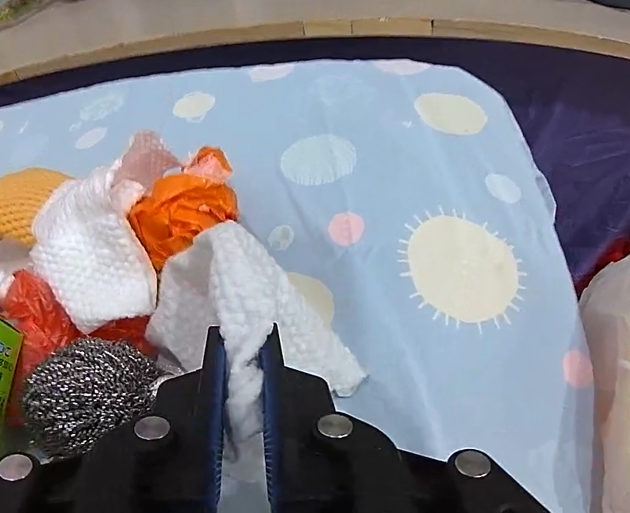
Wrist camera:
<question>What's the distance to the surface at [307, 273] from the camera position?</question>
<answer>About 21.7 cm.</answer>
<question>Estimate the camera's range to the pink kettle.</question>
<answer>Not in the image.</answer>
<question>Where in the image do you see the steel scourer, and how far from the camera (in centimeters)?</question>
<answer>[87, 391], 13.3 cm</answer>
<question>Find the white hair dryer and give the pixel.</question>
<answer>Not in the image.</answer>
